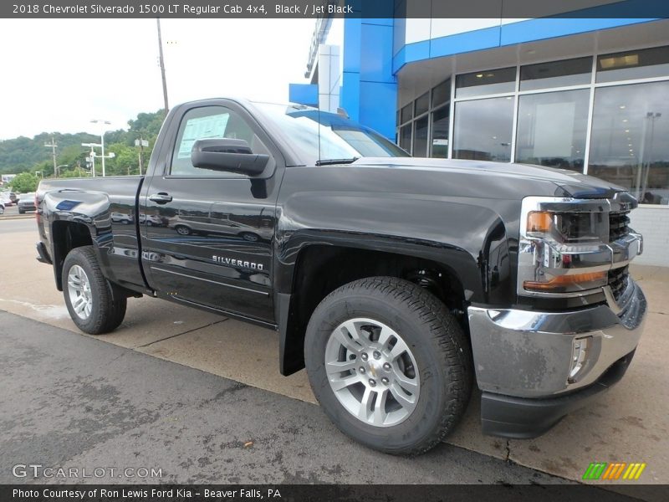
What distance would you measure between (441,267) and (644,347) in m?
2.69

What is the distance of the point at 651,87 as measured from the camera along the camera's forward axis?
7.58 meters

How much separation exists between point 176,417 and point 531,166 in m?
2.52

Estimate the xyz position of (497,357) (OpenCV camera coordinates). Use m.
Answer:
(0.70, 0.46, 1.98)

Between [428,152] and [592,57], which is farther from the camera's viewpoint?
[428,152]

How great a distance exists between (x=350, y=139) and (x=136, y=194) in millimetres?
1691

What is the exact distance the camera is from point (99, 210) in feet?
12.6

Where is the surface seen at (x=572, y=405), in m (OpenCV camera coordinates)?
(1.02, 0.66, 2.00)

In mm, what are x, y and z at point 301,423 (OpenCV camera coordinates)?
(-196, 1026, 2758)

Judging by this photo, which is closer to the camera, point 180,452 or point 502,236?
point 502,236

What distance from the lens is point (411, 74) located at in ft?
33.4

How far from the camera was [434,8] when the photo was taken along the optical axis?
865cm

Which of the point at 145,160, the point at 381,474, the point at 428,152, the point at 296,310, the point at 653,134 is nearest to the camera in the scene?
the point at 381,474

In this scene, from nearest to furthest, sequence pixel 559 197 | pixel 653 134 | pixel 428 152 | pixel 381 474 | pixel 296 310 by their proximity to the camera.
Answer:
pixel 559 197
pixel 381 474
pixel 296 310
pixel 653 134
pixel 428 152

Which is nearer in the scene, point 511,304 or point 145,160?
point 511,304

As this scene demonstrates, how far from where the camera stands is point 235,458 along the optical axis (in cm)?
241

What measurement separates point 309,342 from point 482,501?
112 centimetres

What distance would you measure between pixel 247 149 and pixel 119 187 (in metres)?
1.58

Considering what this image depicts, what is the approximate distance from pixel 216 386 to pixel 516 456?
1964 mm

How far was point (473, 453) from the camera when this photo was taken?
2.47 meters

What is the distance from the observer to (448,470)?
2312 millimetres

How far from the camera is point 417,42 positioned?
8852 mm

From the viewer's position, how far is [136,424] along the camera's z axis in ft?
8.97
